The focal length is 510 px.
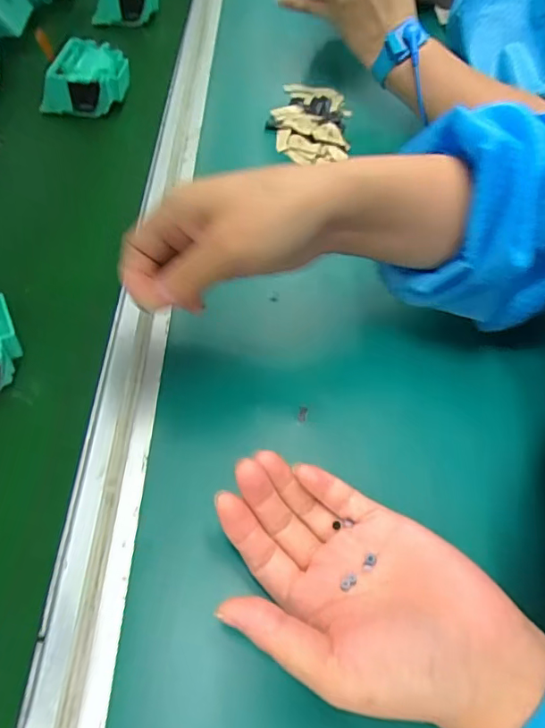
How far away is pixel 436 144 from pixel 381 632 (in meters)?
0.274

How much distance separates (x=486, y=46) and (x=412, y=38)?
0.455 ft

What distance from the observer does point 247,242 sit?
0.269 m

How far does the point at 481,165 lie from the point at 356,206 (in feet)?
0.242

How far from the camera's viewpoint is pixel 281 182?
271 mm

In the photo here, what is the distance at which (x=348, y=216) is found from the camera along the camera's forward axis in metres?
0.291

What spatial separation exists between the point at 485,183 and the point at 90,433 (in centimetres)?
28.0

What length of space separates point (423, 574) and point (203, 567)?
12.5cm

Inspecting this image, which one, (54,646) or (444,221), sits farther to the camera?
(444,221)

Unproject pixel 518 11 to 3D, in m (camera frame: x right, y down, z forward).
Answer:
(0.256, -0.367, 0.532)

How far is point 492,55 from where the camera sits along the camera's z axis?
54.9 cm

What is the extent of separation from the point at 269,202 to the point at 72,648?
0.248 metres

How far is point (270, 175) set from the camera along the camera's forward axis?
273 millimetres

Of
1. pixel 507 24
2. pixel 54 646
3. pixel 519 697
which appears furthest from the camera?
pixel 507 24

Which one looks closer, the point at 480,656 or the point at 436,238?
the point at 480,656

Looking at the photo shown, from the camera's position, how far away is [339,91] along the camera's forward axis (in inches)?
22.07

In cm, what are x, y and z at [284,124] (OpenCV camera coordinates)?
(1.2, -24.1, 51.6)

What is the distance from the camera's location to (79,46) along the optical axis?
0.499 metres

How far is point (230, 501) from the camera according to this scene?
0.264 m

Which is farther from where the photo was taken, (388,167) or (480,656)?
(388,167)

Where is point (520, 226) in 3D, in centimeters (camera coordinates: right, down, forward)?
(14.9, -8.2, 30.8)

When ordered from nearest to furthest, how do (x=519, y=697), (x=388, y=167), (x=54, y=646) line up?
(x=519, y=697), (x=54, y=646), (x=388, y=167)

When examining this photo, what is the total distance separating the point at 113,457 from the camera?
31.4 centimetres
